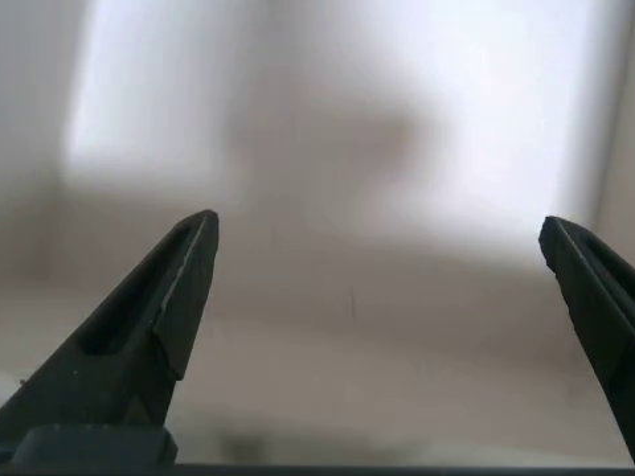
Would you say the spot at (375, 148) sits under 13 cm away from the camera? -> No
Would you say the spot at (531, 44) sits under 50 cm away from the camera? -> Yes
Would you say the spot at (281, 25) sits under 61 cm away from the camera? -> Yes
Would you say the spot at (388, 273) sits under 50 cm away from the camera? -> Yes
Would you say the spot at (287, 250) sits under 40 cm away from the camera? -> Yes
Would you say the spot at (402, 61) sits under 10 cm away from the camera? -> No
